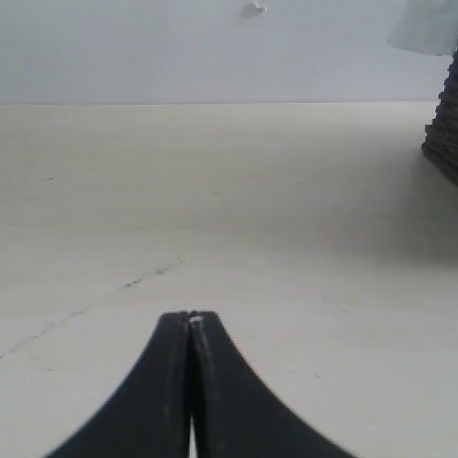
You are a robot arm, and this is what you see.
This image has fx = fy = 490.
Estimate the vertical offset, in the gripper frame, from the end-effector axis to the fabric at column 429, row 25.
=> Up 76mm.
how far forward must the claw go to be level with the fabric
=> 283mm.
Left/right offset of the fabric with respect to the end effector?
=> Right 176mm.
